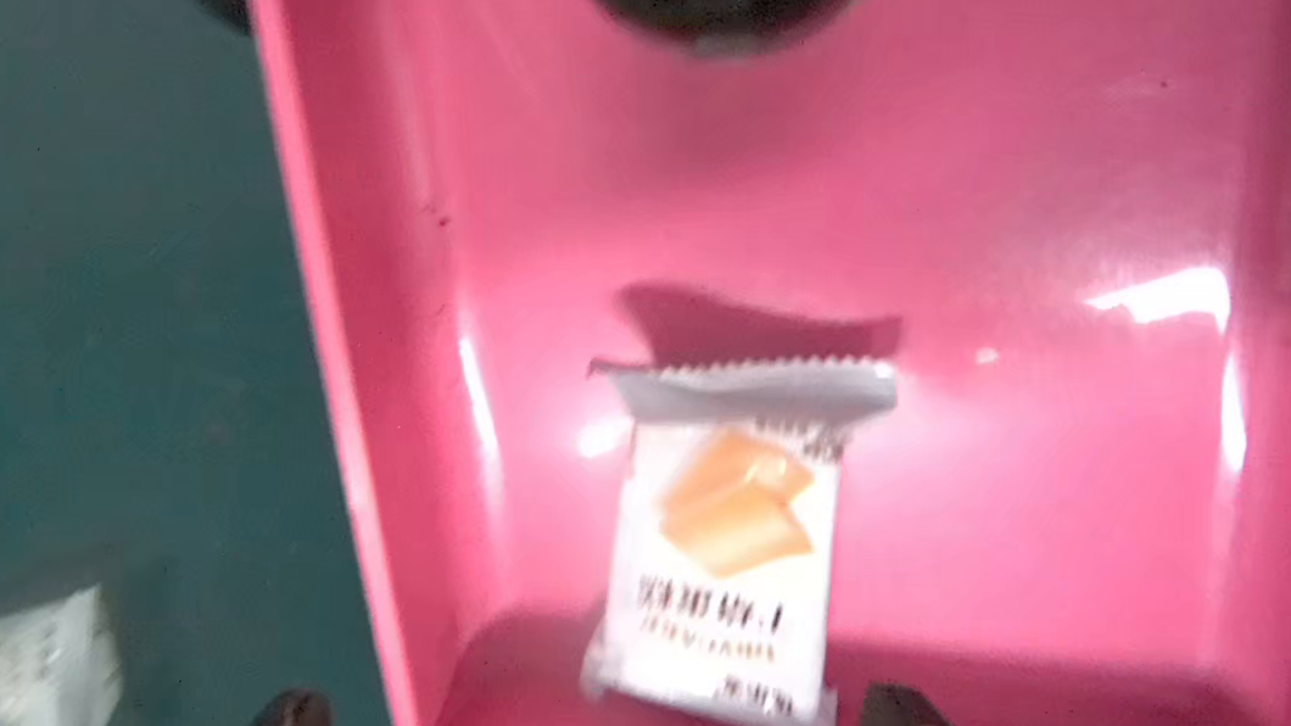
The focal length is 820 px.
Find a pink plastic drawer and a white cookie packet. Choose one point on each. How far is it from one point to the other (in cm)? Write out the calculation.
Pink plastic drawer: pixel (1132, 173), depth ≈ 14.1 cm
White cookie packet: pixel (710, 641), depth ≈ 16.5 cm
Gap in the image plane ≈ 10.9 cm
Depth gap = 16.5 − 14.1 = 2.4 cm
Distance = √(gap in the image plane² + depth gap²) = √(10.9² + 2.4²) = 11.2 cm
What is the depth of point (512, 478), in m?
0.186
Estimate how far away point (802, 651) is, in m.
0.159
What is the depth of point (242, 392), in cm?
26.9
